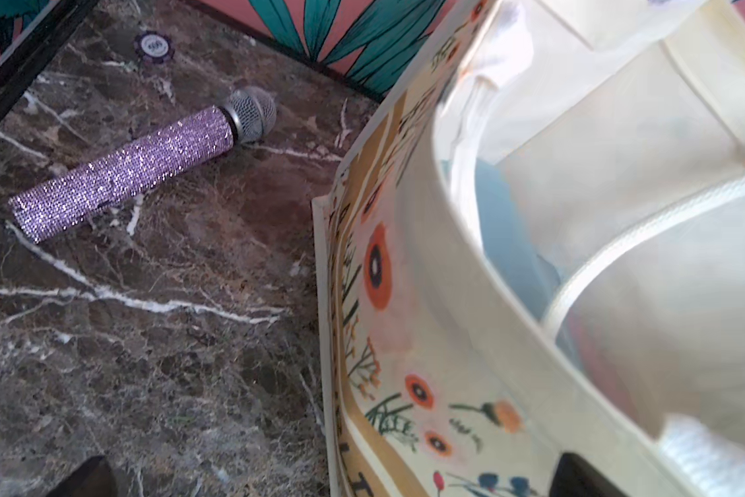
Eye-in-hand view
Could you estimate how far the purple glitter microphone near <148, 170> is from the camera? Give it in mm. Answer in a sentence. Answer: The estimated depth of the purple glitter microphone near <148, 170> from the camera is 376mm.
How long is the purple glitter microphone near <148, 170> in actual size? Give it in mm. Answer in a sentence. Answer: The estimated length of the purple glitter microphone near <148, 170> is 235mm.
